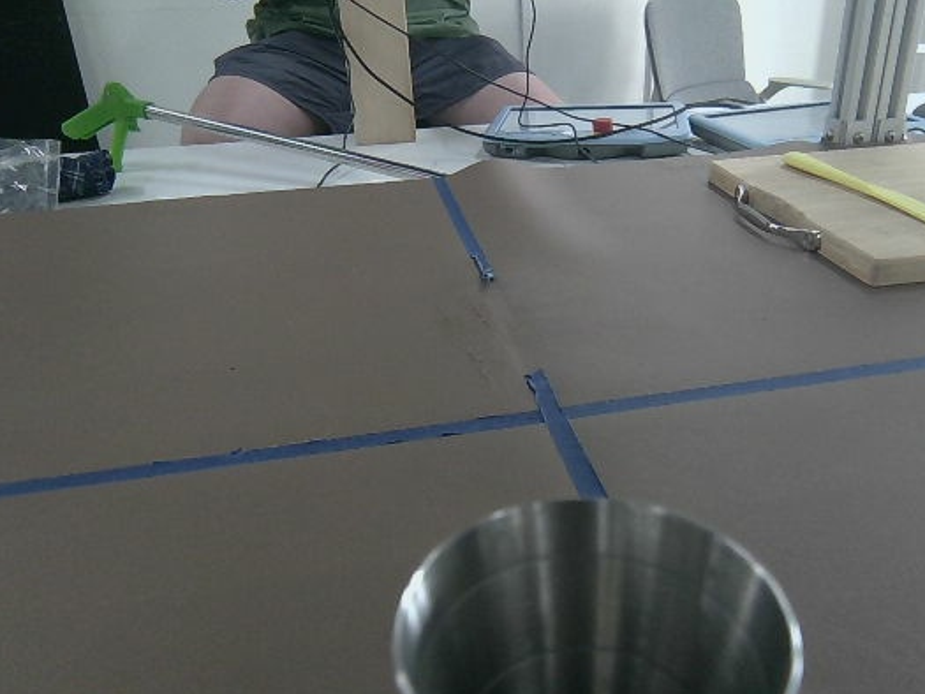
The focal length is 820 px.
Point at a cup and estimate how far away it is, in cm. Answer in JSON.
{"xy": [610, 643], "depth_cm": 19.4}
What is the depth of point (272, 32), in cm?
156.2
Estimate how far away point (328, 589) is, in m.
0.27
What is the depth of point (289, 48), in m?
1.47
